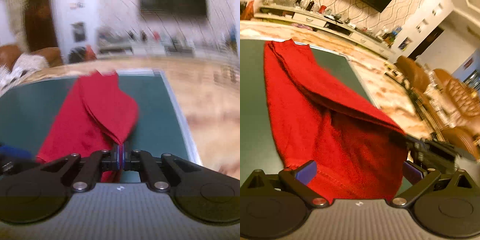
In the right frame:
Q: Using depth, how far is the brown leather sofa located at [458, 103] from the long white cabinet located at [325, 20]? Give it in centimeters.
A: 229 cm
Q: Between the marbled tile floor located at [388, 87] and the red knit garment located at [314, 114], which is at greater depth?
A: the marbled tile floor
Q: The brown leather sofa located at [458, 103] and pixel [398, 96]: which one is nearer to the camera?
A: pixel [398, 96]
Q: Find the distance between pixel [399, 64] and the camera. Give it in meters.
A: 1.76 m
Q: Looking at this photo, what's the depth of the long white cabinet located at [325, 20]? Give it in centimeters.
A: 151 cm
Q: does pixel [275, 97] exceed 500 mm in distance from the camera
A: no
